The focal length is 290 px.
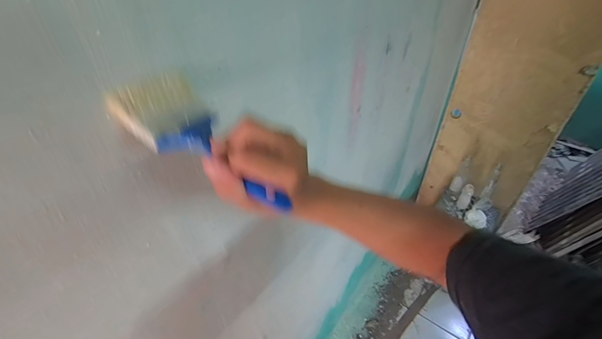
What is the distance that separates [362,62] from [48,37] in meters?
0.57

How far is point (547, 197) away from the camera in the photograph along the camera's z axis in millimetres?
2159

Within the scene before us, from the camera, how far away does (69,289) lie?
30.9 centimetres

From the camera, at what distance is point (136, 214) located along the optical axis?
34.2 centimetres

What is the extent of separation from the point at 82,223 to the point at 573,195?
2458 millimetres

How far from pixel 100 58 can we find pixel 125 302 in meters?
0.29

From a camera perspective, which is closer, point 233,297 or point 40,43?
point 40,43

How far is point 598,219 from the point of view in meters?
1.54

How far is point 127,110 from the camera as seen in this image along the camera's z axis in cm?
27.7

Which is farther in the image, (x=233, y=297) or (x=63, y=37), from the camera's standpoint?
(x=233, y=297)

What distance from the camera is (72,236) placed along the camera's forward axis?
0.29 metres

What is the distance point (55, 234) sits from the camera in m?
0.28

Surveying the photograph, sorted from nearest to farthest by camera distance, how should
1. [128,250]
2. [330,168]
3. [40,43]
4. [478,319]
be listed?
[40,43], [478,319], [128,250], [330,168]

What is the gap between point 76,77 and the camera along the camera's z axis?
0.24 m

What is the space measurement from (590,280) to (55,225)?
18.57 inches

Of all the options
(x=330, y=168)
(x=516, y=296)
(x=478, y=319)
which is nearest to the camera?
(x=516, y=296)

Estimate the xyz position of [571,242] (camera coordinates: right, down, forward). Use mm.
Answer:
(1529, 410, 1667)

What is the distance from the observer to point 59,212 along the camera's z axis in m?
0.27

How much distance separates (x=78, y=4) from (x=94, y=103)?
3.05 inches

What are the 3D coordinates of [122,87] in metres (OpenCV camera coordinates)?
(-0.164, -0.076, 0.271)

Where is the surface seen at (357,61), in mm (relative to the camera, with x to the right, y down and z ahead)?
(122, -233, 638)

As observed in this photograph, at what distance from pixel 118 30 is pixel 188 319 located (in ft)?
1.41
